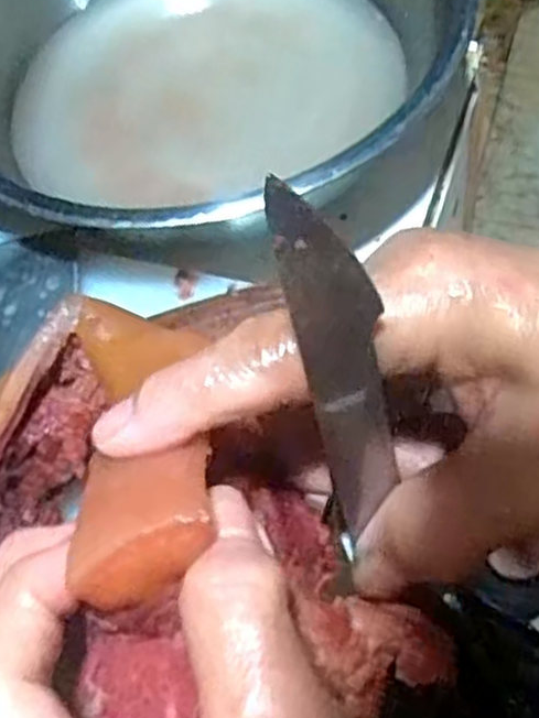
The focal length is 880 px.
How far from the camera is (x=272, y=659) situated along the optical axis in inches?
6.77

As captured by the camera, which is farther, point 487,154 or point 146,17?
point 487,154

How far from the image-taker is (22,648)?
0.181 m

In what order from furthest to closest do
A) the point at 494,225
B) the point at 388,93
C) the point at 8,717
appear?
the point at 494,225 > the point at 388,93 > the point at 8,717

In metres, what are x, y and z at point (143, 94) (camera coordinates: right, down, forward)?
(-0.072, -0.153, 0.495)

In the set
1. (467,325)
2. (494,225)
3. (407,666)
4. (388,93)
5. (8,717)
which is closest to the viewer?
(8,717)

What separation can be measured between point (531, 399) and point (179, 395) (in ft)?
0.256

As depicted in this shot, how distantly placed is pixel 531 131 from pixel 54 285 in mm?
1103

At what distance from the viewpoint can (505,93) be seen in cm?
138.6

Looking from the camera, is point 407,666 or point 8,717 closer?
point 8,717

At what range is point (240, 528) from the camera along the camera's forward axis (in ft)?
0.647

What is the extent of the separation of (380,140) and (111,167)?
17.3 cm

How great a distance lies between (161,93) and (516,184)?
0.910 m

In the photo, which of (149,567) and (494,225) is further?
(494,225)

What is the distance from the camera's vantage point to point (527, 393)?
0.197 metres

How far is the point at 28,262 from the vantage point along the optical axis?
16.68 inches

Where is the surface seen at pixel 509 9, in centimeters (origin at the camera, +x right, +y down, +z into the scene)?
(41.9, -60.8, 148.8)

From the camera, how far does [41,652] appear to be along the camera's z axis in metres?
0.183

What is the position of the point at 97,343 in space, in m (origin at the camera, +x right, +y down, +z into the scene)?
(-0.061, -0.006, 0.313)

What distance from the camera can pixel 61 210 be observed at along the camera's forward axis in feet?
1.240

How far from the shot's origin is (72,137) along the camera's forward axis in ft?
1.586

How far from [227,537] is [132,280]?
9.71 inches

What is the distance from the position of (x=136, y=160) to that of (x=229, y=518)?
1.071 ft
